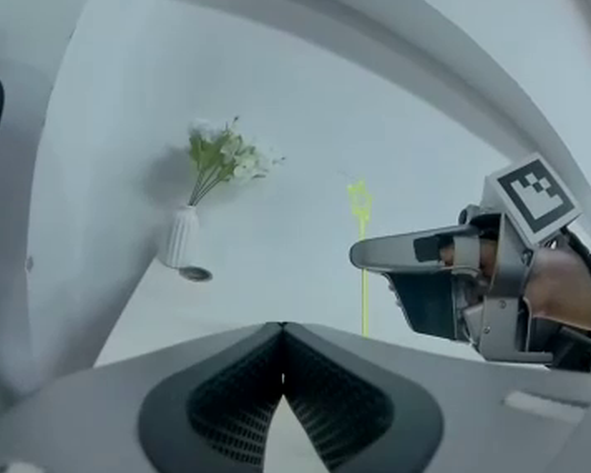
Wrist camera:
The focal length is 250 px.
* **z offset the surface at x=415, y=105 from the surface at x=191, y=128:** 24 cm.
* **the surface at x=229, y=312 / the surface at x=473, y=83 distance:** 97 cm.
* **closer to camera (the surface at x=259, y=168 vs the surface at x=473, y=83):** The surface at x=259, y=168.
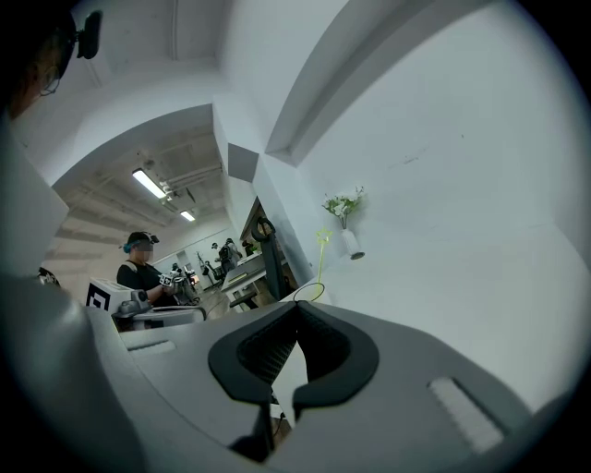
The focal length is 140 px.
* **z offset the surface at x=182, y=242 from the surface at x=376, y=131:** 335 cm.
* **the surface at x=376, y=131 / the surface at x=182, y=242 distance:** 520 cm.
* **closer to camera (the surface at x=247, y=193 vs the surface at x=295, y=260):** The surface at x=295, y=260.
